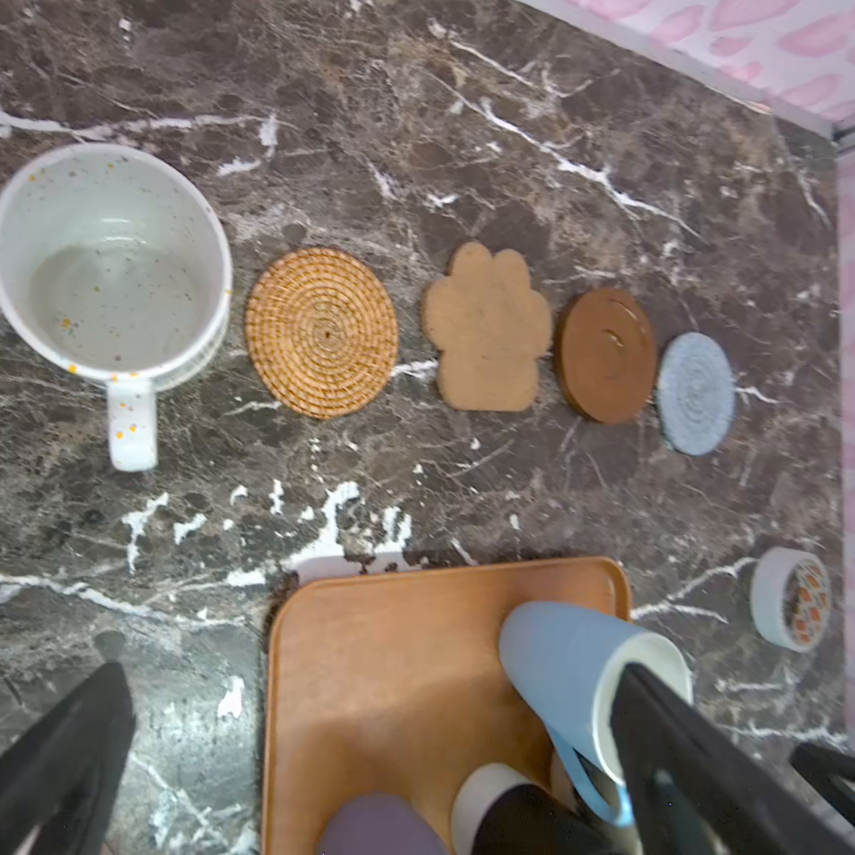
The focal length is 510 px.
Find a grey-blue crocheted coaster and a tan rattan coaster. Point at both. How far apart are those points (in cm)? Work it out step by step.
Grey-blue crocheted coaster: pixel (693, 393), depth ~ 47.9 cm
Tan rattan coaster: pixel (321, 333), depth ~ 34.0 cm
Offset in the image plane ~ 34.2 cm
Depth offset = 47.9 - 34.0 = 13.9 cm
Distance = sqrt(offset in the image plane**2 + depth offset**2) = sqrt(34.2**2 + 13.9**2) = 36.9 cm
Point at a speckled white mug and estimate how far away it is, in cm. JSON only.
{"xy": [110, 265], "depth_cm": 28.1}
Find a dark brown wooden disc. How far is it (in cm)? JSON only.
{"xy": [605, 356], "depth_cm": 43.5}
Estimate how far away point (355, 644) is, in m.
0.342
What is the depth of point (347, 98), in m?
0.358
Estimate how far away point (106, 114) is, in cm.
29.9
